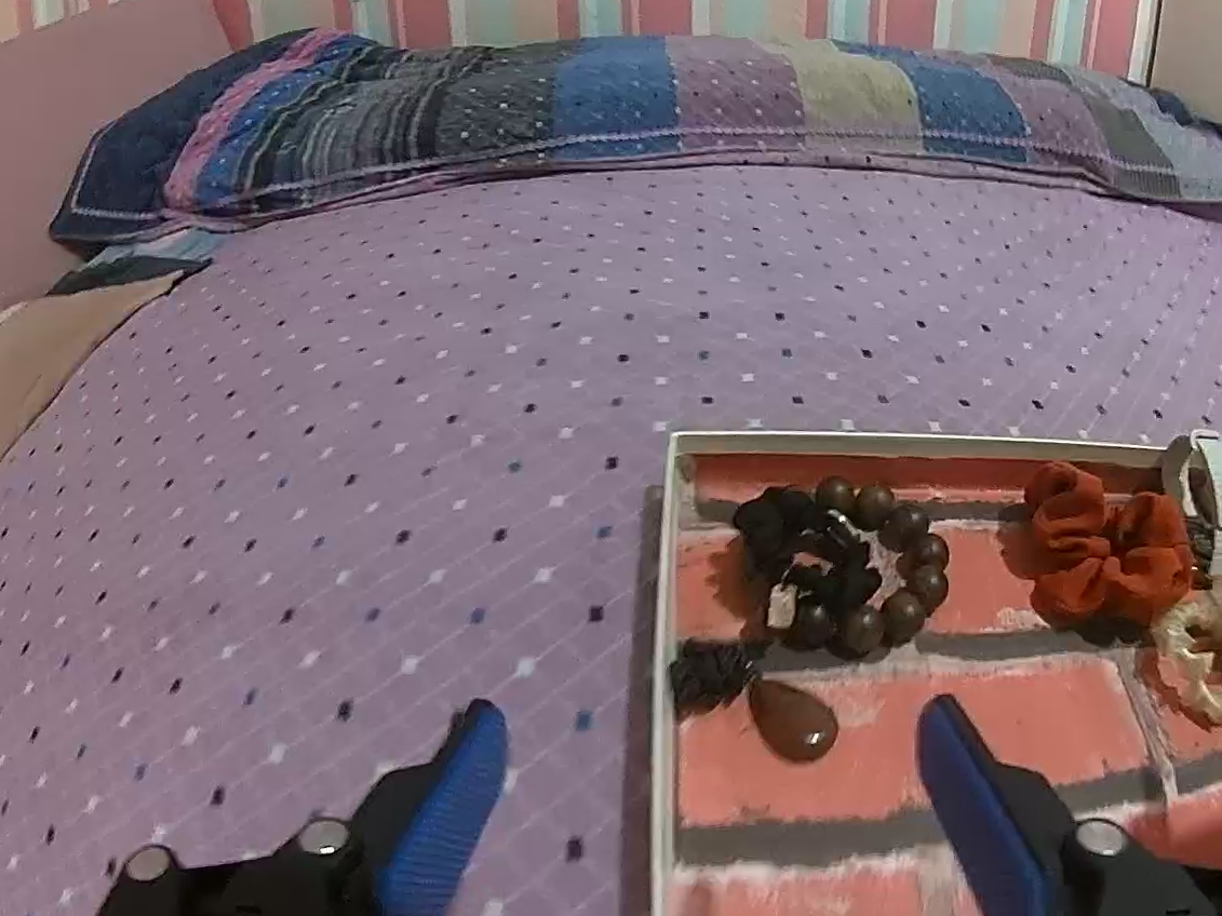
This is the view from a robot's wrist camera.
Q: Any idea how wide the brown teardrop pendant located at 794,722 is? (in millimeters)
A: 35 millimeters
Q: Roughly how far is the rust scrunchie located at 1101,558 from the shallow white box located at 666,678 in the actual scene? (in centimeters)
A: 20.2 centimeters
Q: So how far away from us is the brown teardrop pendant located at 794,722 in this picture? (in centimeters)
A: 23.6 centimeters
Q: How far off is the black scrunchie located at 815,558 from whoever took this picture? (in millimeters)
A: 276 millimeters
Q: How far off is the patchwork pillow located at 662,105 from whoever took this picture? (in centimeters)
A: 73.6 centimeters
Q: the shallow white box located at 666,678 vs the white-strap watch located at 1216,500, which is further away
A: the white-strap watch
